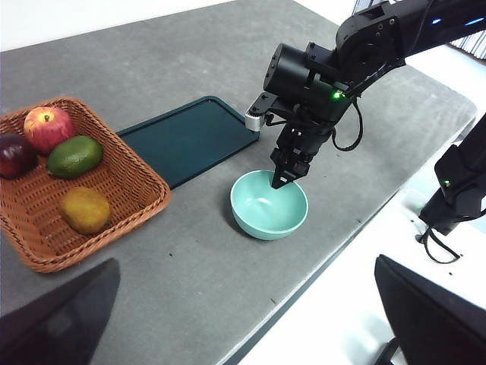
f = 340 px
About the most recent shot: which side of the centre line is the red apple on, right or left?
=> left
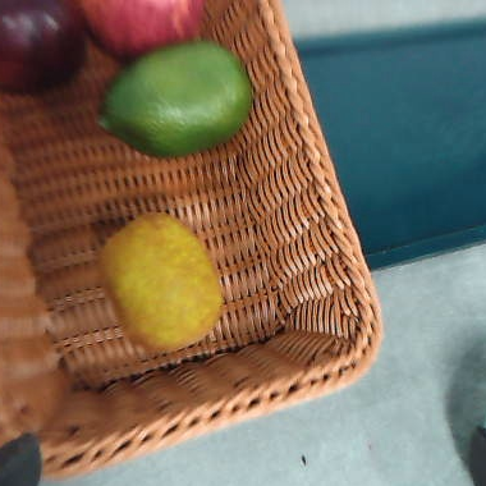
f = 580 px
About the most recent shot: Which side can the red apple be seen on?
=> left
